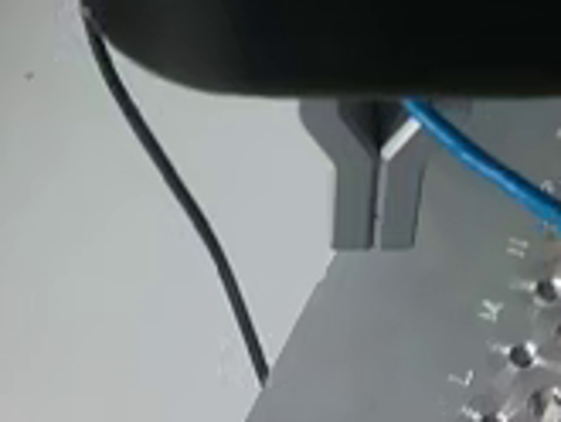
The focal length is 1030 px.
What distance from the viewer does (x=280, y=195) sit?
1202 mm

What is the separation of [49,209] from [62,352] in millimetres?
202

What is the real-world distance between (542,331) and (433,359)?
29 millimetres

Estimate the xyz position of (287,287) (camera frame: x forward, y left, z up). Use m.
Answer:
(1.132, -0.008, -0.084)

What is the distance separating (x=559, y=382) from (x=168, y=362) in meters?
0.896

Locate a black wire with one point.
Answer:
(171, 182)

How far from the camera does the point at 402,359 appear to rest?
27.3 centimetres

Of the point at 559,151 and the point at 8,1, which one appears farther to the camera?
the point at 8,1

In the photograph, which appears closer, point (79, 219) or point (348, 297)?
point (348, 297)

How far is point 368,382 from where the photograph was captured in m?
0.272

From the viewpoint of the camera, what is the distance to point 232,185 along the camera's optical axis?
1.230 m

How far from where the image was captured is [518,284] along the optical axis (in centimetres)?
27.5

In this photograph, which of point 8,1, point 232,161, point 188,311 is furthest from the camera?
point 8,1

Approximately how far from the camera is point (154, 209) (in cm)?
123.5

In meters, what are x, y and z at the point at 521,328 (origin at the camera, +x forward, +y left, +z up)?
(0.267, -0.062, -0.030)

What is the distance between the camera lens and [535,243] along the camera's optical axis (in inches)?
10.98

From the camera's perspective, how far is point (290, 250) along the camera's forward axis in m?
1.157

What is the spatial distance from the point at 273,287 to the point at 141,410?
0.628ft
